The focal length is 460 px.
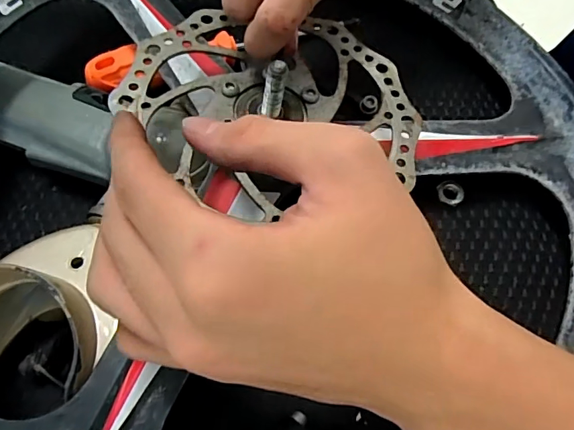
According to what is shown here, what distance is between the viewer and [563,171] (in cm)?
28.6

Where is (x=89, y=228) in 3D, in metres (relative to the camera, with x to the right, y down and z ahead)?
(-0.106, 0.007, 0.244)

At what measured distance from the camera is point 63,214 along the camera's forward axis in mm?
304

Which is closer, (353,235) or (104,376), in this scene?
(353,235)

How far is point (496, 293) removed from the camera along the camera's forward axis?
0.939 ft

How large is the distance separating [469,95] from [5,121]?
31.7cm

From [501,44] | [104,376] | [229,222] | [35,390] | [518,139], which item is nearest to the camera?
[229,222]

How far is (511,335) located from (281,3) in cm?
15.6

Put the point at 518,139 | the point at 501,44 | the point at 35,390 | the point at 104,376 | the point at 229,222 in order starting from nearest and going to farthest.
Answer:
the point at 229,222 < the point at 104,376 < the point at 35,390 < the point at 518,139 < the point at 501,44

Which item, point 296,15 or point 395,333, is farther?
point 296,15

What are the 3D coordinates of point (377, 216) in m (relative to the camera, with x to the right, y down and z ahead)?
(0.026, 0.000, 0.136)

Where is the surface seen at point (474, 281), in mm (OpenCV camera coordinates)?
(115, 41, 289)

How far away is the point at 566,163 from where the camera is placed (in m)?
0.294

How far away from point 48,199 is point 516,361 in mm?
289

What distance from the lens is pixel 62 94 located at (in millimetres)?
299

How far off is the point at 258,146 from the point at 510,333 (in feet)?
0.315

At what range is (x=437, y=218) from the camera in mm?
298

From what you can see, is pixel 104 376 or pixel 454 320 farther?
pixel 104 376

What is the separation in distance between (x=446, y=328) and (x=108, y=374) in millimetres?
143

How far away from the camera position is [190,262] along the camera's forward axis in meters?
0.118

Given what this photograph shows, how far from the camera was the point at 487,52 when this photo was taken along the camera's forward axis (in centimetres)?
33.3

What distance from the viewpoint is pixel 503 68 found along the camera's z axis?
32.8cm

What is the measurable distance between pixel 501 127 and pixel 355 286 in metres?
0.220
